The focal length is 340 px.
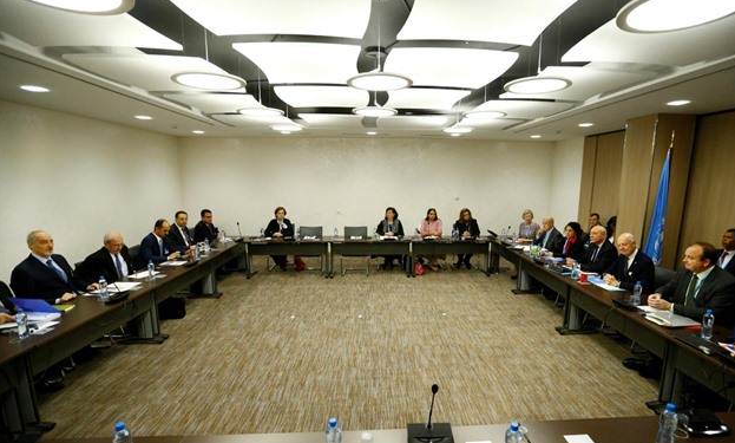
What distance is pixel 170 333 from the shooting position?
451 centimetres

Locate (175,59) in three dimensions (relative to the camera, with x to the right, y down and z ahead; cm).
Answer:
(-180, -152, 323)

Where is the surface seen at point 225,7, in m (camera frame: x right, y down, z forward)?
(-1.06, -1.60, 2.57)

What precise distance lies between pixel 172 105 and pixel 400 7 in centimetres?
405

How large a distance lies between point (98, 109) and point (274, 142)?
14.1ft

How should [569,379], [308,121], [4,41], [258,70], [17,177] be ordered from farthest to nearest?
[308,121]
[17,177]
[258,70]
[569,379]
[4,41]

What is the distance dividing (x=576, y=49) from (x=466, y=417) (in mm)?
3304

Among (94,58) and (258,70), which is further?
(258,70)

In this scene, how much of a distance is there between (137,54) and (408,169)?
23.4 feet

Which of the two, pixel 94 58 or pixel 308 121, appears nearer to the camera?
pixel 94 58

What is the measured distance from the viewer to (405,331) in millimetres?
4545

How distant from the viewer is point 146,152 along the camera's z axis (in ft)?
25.5

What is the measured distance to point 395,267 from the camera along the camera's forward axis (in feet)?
25.7

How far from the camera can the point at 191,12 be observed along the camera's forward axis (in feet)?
8.84

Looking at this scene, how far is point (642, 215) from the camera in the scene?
18.7ft

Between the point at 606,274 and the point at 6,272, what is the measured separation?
25.9ft

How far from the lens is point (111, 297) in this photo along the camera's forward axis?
11.5 ft

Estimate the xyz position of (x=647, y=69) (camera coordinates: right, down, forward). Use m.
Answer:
(2.72, -1.48, 3.34)

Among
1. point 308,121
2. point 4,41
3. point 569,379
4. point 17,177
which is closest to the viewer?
point 4,41

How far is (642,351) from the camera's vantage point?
4.01 metres

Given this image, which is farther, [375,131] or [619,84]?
[375,131]

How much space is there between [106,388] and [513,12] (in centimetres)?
488

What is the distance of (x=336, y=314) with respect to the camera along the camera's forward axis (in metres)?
5.10
